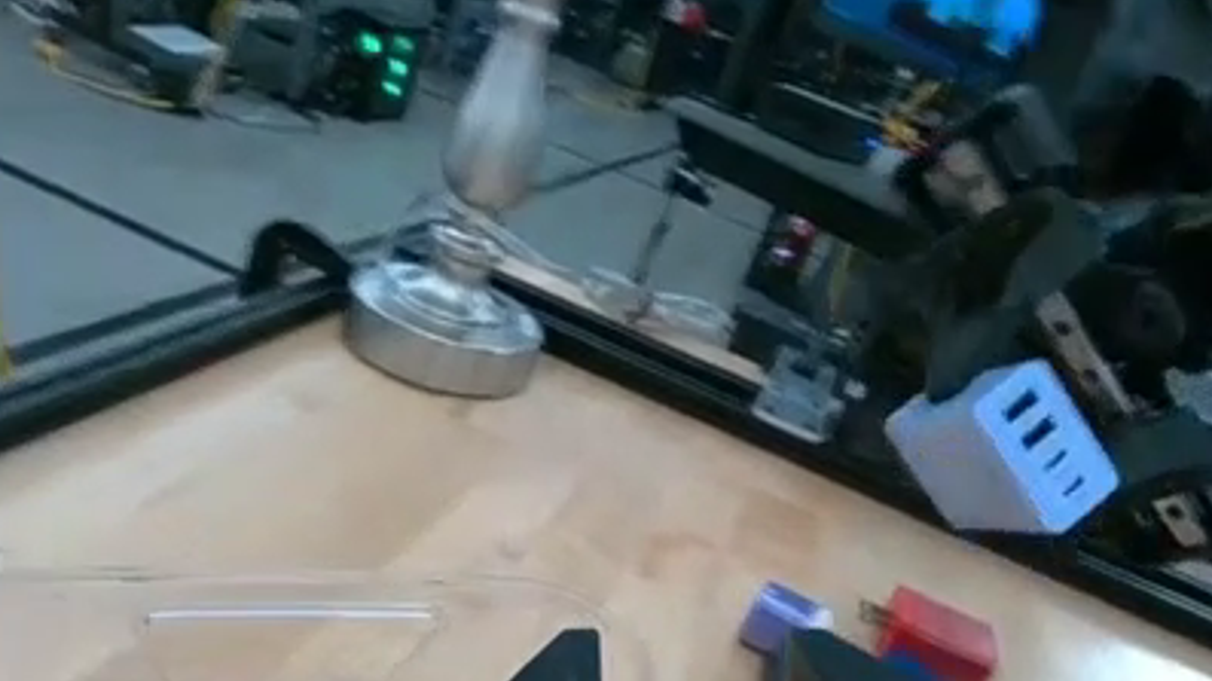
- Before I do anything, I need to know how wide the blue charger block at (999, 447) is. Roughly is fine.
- 51 mm.
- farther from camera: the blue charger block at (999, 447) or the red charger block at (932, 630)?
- The red charger block.
